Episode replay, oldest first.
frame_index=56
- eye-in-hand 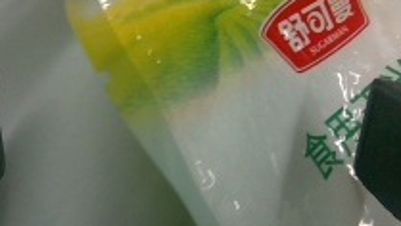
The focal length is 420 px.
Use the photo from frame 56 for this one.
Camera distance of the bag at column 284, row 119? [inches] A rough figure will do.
~4 inches
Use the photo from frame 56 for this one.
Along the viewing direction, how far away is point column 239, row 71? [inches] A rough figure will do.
~4 inches
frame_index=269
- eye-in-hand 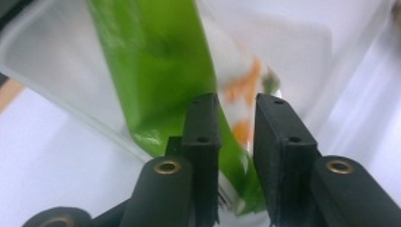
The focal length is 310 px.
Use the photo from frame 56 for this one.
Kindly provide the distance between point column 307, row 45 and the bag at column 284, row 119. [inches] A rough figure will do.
~1 inch
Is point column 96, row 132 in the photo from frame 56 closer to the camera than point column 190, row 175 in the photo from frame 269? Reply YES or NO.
NO
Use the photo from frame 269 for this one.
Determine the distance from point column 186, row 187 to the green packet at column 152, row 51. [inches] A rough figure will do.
~2 inches
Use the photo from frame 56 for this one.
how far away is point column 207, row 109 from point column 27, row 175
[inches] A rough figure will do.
~2 inches
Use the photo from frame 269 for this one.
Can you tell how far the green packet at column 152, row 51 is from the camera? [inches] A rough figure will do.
~4 inches
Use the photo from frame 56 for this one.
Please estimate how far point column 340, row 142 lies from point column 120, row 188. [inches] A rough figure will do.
~2 inches
